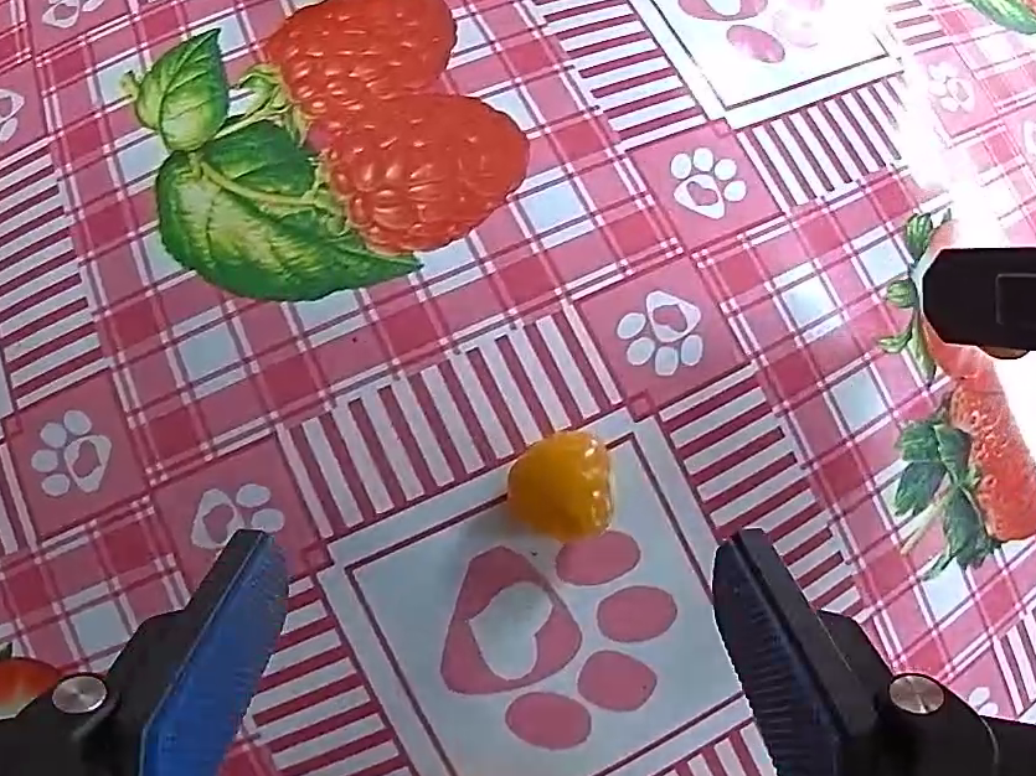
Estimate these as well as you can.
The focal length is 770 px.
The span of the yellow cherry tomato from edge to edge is 2.0 cm.
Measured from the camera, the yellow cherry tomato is 13.8 cm away.
